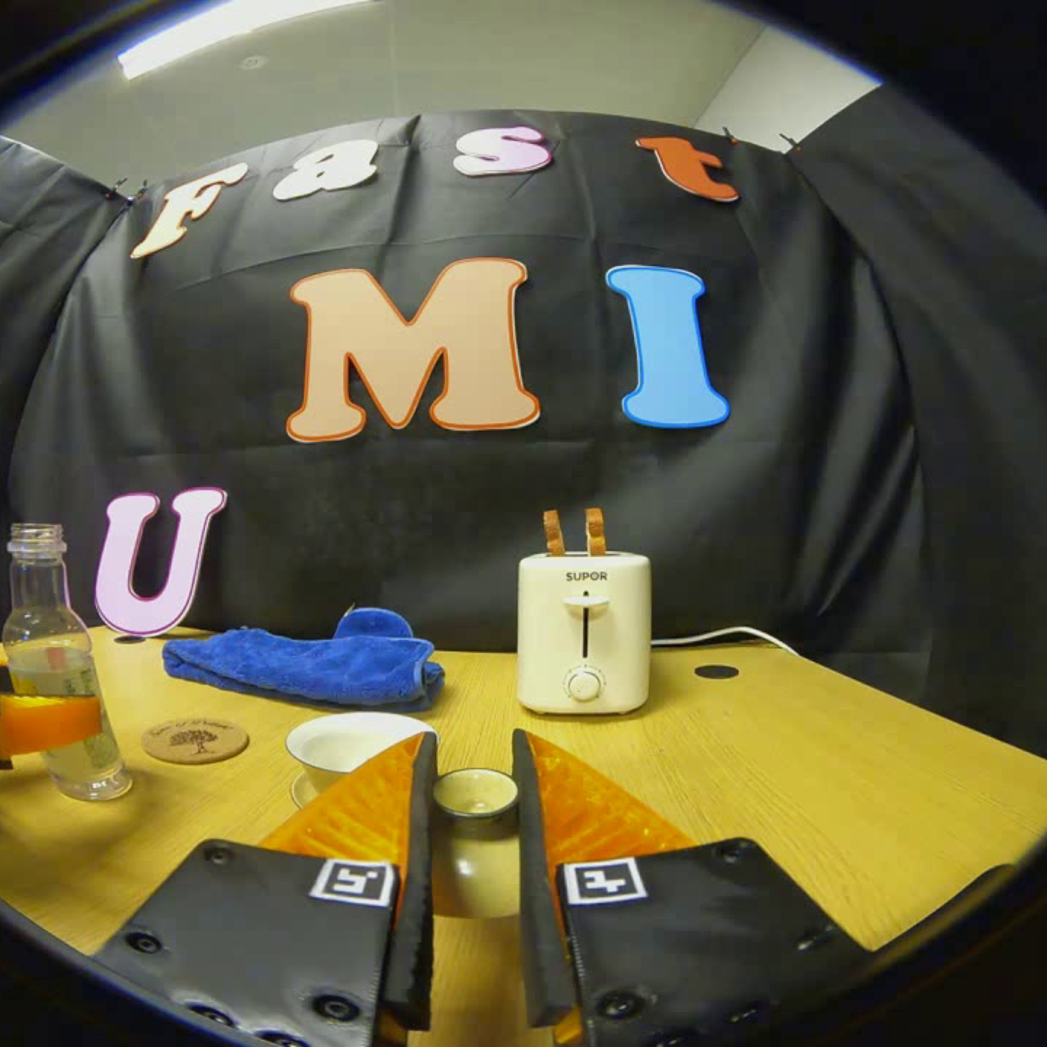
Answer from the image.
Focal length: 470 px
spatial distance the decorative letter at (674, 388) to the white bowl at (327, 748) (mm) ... 678
